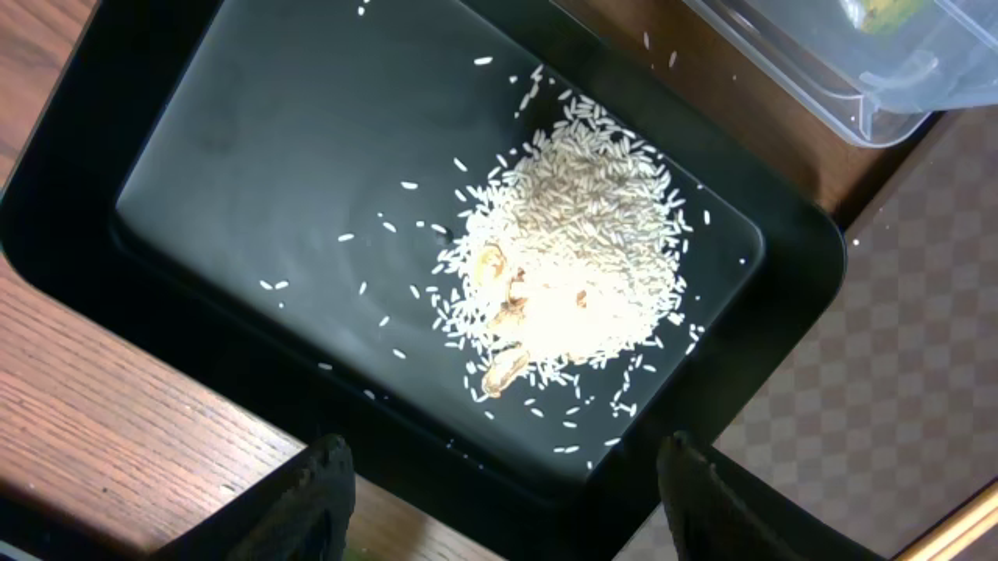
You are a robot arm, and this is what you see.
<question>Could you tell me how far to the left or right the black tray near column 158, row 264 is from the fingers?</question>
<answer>Left 15.1 cm</answer>
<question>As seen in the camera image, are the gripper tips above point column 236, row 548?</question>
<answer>Yes</answer>
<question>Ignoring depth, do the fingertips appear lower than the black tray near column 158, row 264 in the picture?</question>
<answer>Yes</answer>
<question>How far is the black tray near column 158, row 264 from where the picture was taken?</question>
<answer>22.0 cm</answer>
